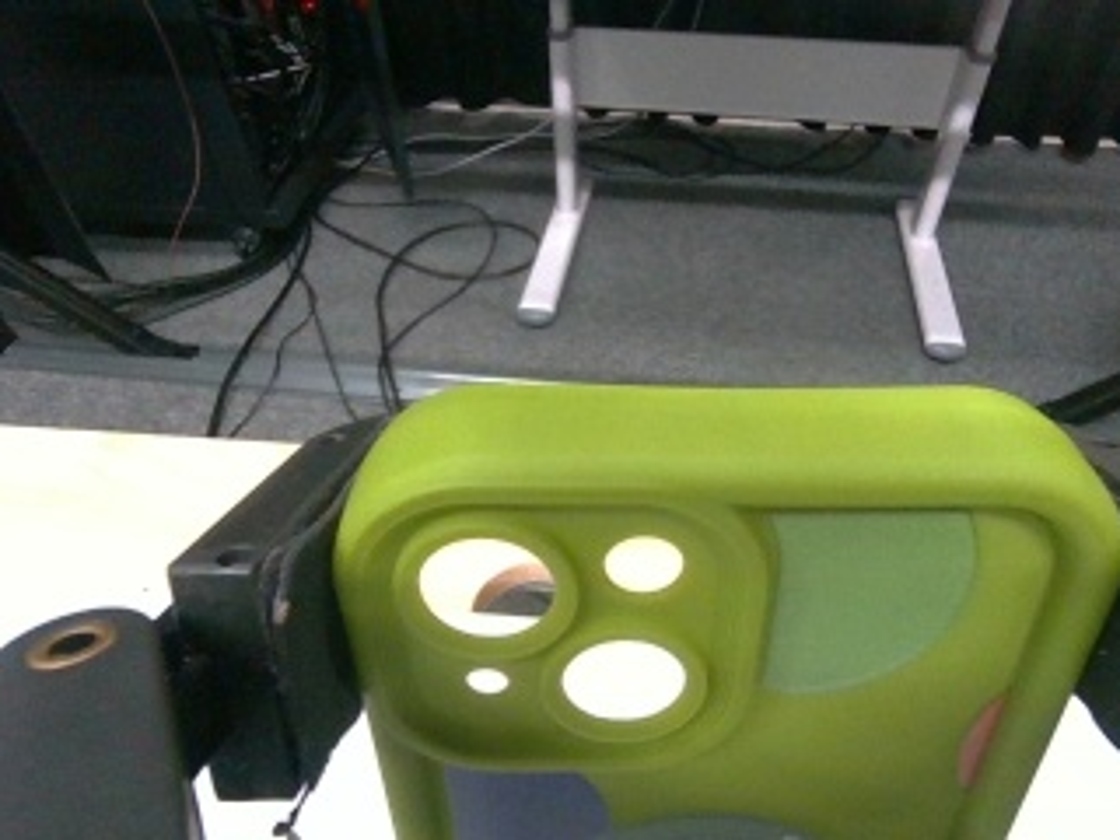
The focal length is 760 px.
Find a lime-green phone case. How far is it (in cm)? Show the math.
Pixel: (726, 607)
Edge pixels: (344, 612), (1107, 612)
Size in pixels = 1107 - 344 = 763 px
Real size ≈ 7.4 cm
Distance = focal length * real size / size in pixels = 760 * 7.4 / 763 = 7.4 cm
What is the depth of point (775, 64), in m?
1.404
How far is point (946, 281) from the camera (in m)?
1.552
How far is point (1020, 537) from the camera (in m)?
0.070
